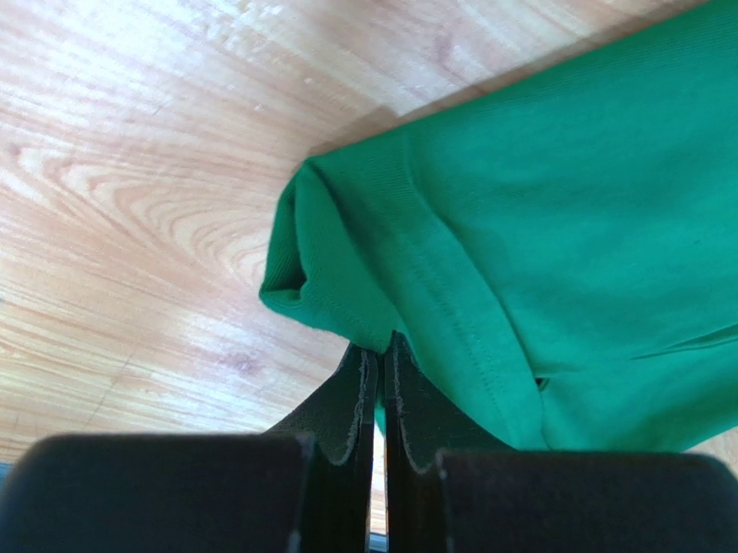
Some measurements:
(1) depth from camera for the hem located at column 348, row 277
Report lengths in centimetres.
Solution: 15.5
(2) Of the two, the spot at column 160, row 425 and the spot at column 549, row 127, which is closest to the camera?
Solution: spot at column 549, row 127
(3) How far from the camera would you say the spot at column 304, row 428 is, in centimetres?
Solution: 7.7
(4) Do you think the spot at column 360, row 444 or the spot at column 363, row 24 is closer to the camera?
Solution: spot at column 360, row 444
